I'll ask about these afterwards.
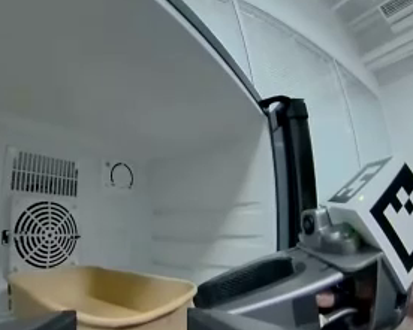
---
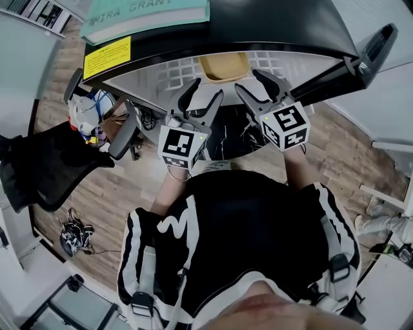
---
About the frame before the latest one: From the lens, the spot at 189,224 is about 32.3cm away.
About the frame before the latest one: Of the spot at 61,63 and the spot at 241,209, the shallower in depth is the spot at 61,63.
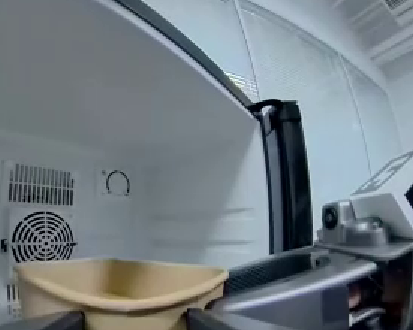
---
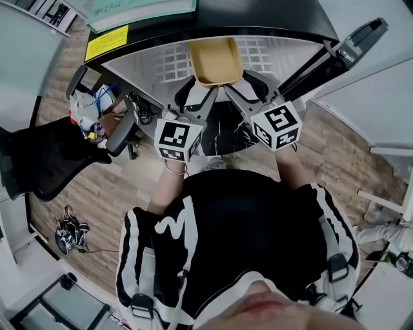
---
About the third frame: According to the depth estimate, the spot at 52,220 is 22.7cm from the camera.
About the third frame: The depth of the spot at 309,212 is 28.3cm.
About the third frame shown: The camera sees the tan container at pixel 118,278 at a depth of 15.7cm.
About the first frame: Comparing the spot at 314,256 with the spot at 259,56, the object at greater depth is the spot at 259,56.
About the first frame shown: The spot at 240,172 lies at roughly 30.5cm from the camera.
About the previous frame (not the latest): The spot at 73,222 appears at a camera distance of 25.8cm.
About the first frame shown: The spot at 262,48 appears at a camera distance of 131.9cm.
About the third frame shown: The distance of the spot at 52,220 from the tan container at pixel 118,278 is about 14.0cm.
